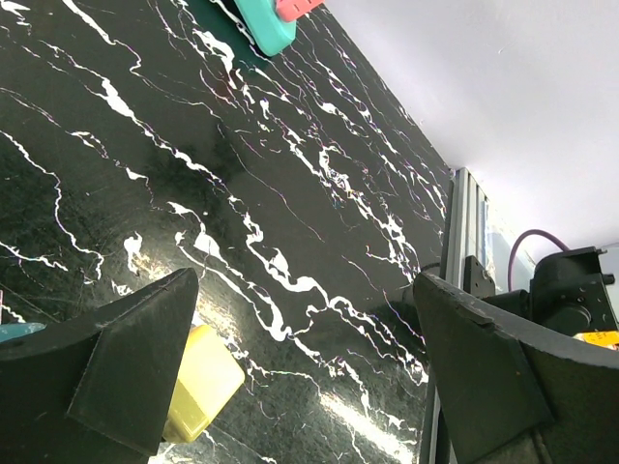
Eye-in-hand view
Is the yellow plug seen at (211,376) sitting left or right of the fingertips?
Left
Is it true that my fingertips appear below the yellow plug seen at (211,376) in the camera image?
No
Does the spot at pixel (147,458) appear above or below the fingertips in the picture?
Below
